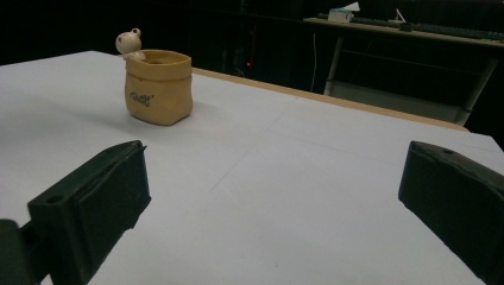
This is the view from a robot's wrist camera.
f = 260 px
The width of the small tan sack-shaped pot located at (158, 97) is 0.079 m.
